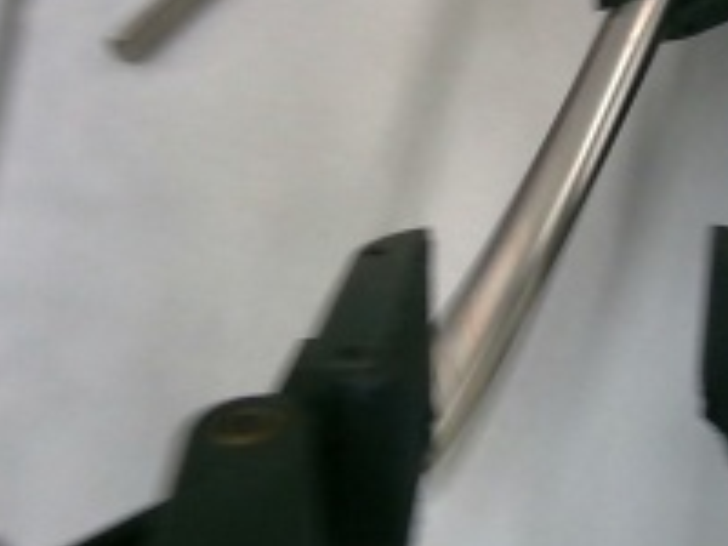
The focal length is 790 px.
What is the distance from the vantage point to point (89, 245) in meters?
0.218

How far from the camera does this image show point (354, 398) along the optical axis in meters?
0.074

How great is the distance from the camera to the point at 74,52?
0.218 meters

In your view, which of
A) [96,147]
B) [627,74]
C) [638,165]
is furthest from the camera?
[96,147]

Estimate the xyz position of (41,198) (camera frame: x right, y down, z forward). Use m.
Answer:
(-0.081, -0.020, 0.220)

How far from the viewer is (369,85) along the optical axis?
205 mm

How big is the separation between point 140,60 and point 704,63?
14.6 centimetres

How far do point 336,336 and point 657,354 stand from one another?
0.139m

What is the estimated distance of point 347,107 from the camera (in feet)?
0.677

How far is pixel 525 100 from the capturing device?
0.199 metres

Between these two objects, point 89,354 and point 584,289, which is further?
point 89,354

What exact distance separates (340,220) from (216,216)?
3.2 centimetres

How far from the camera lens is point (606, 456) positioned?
7.82 inches

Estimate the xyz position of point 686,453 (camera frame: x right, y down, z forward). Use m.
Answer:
(0.083, 0.047, 0.195)

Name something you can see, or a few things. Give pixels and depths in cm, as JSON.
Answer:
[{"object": "rod", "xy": [536, 212], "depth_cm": 12.6}]

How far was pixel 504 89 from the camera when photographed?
0.200m

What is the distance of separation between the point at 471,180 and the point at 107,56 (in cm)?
9.9
